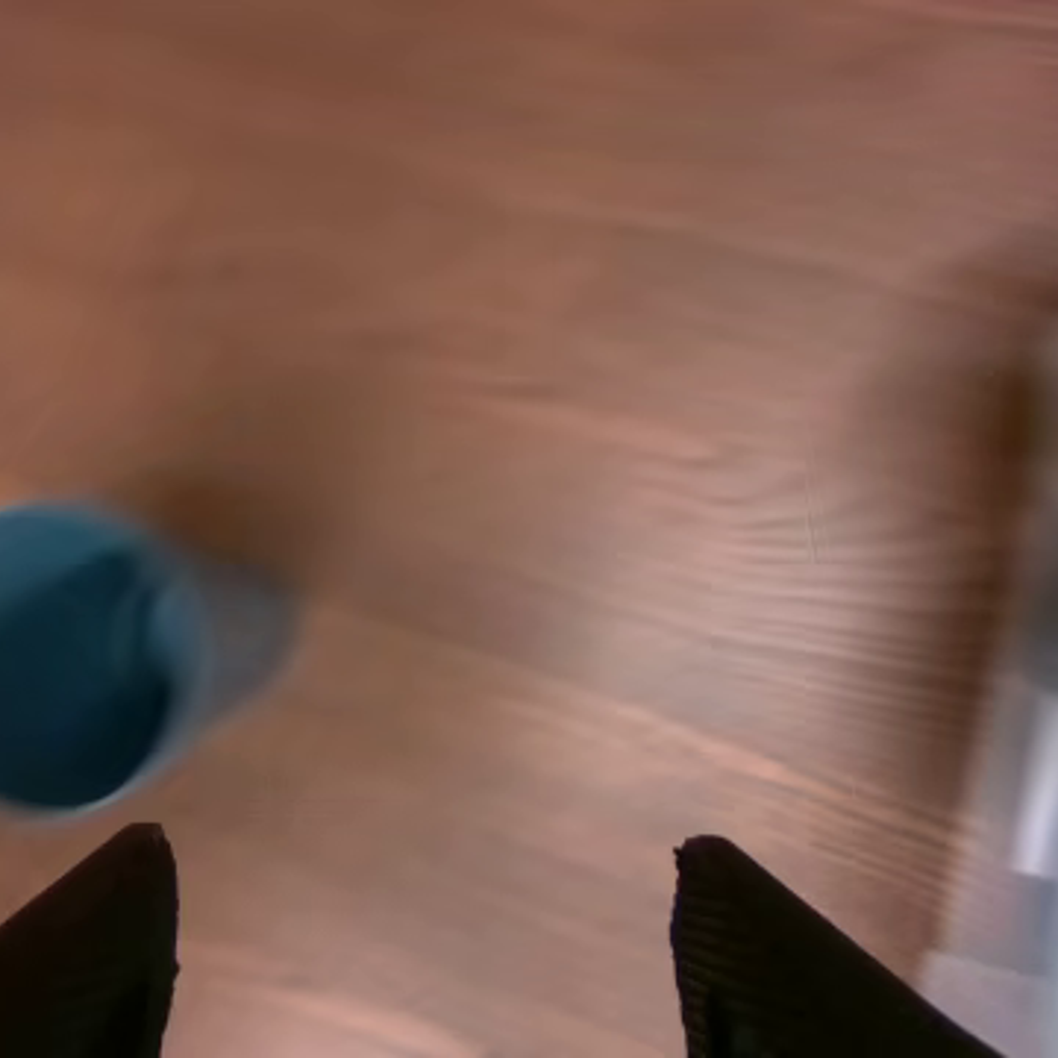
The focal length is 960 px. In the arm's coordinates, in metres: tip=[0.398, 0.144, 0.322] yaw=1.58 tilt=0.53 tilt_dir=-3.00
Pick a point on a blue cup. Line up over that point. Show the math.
Blue cup: pixel (92, 642)
Going straight down, the gripper lands at: (488, 660)
Gap right in the image ≈ -0.160 m
Gap up in the image ≈ 0.007 m
Image right, in the arm's axes = (cos(yaw), sin(yaw)) = (cos(1.58), sin(1.58)) = (-0.009, 1.000)
Image up, in the arm's axes = (-sin(yaw), cos(yaw)) = (-1.000, -0.009)
Move = gap right * image right + gap up * image up = -0.160 * (-0.009, 1.000) + 0.007 * (-1.000, -0.009) = (-0.006, -0.160) m
Goal = tip + move = (0.398, 0.144) + (-0.006, -0.160) = (0.392, -0.016) m
Distance to move = sqrt((-0.006)^2 + (-0.160)^2) = 0.160 m
Lined up before the move (within 0.02 m)? 0.160 >= 0.02, so no
